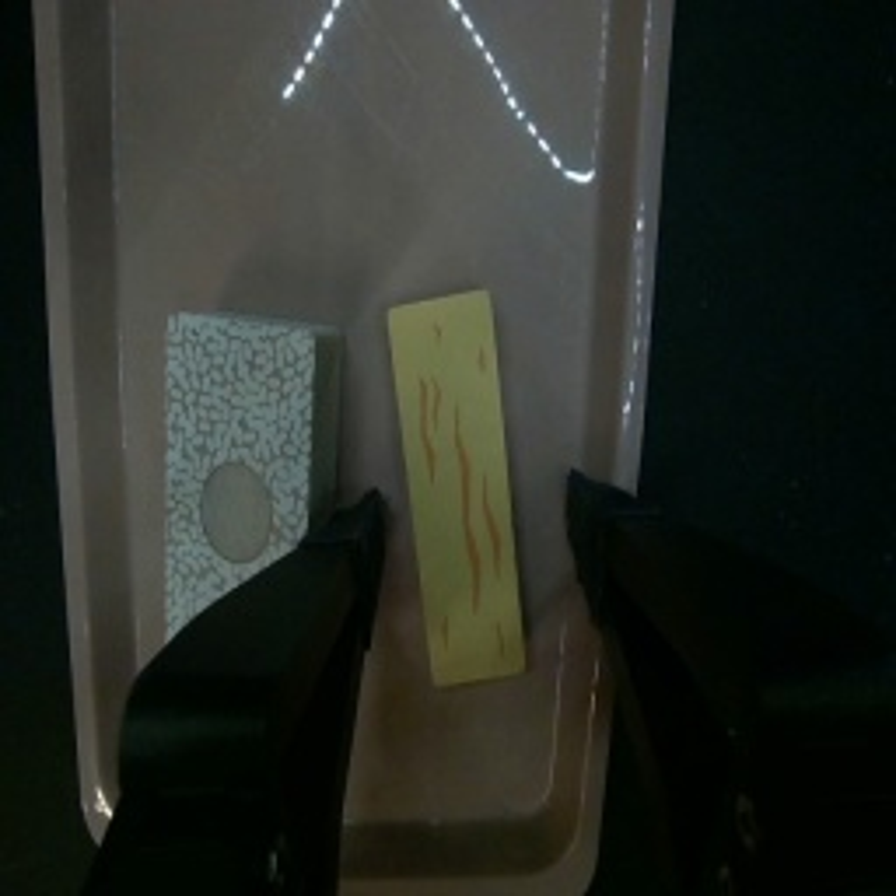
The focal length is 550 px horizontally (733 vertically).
<question>Ignore everything else; how wide is the yellow block @ 456,474? Use mm.</question>
<answer>25 millimeters</answer>
<question>The yellow block @ 456,474 — depth? Use mm.</question>
<answer>139 millimeters</answer>
<question>How far away from the viewer does the tray @ 530,211 sit? Use mm.</question>
<answer>140 millimeters</answer>
